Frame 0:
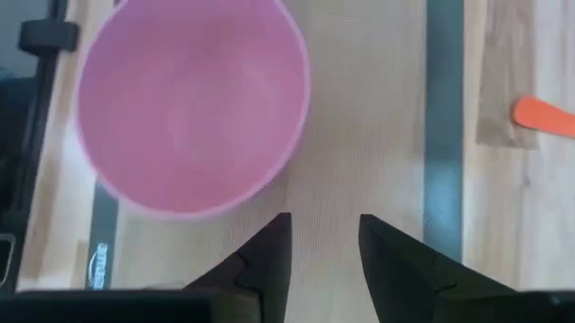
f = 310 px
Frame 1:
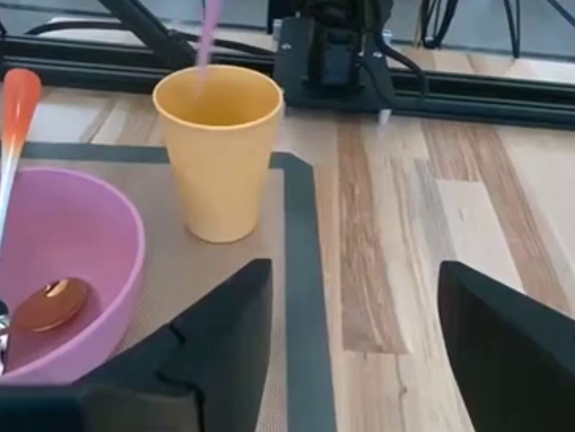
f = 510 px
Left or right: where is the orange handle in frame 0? Right.
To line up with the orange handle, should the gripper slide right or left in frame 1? Left.
